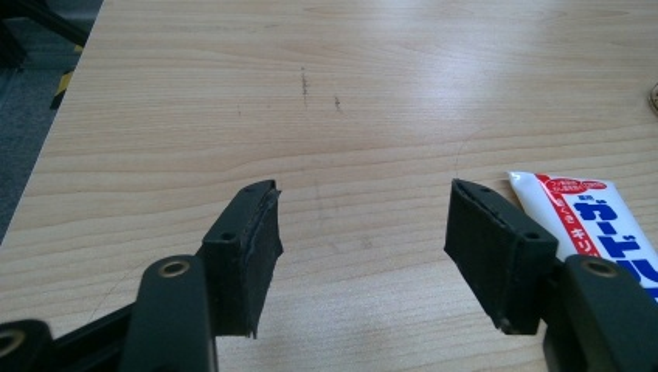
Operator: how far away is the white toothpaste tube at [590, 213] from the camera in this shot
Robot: 0.162 m
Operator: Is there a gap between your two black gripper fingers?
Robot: Yes, they are apart
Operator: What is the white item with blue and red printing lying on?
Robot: It is lying on the light wood-grain tabletop.
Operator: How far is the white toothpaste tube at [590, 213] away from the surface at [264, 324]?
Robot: 0.162 m
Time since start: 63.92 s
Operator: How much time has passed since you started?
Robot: 63.92 s have passed since the start.
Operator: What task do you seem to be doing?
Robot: Probably getting ready to pick something up
